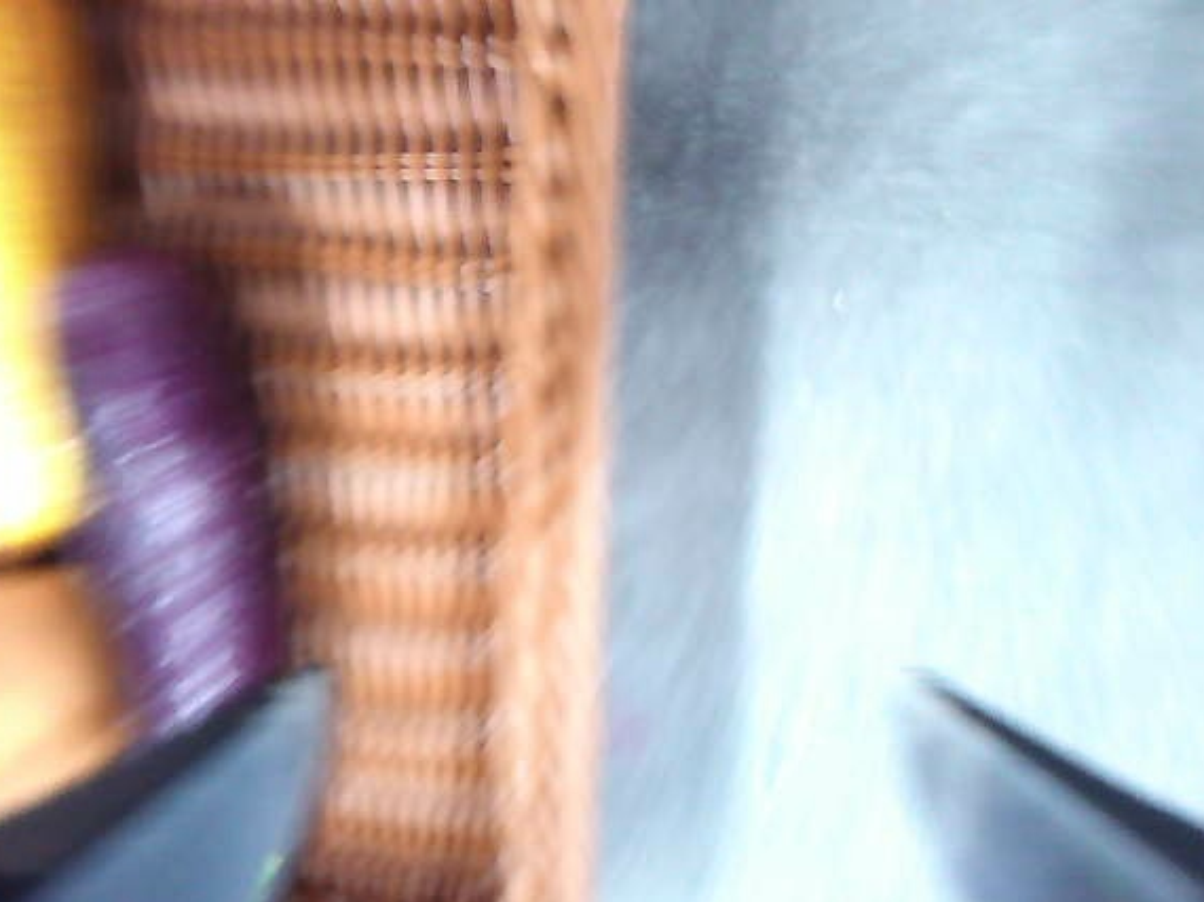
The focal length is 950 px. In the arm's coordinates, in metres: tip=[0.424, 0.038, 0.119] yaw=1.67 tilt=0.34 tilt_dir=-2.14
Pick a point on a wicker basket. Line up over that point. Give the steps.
Wicker basket: pixel (385, 170)
Going straight down, the gripper lands at: (742, 544)
Error right in the picture ≈ -0.079 m
Error up in the picture ≈ 0.085 m
Picture right, in the arm's axes = (cos(yaw), sin(yaw)) = (cos(1.67), sin(1.67)) = (-0.099, 0.995)
Picture up, in the arm's axes = (-sin(yaw), cos(yaw)) = (-0.995, -0.099)
Move = error right × picture right + error up × picture up = -0.079 × (-0.099, 0.995) + 0.085 × (-0.995, -0.099) = (-0.077, -0.087) m
Goal = tip + move = (0.424, 0.038) + (-0.077, -0.087) = (0.347, -0.049) m
Distance to move = √((-0.077)² + (-0.087)²) = 0.116 m
Lined up before the move (within 0.02 m)? 0.116 ≥ 0.02, so no
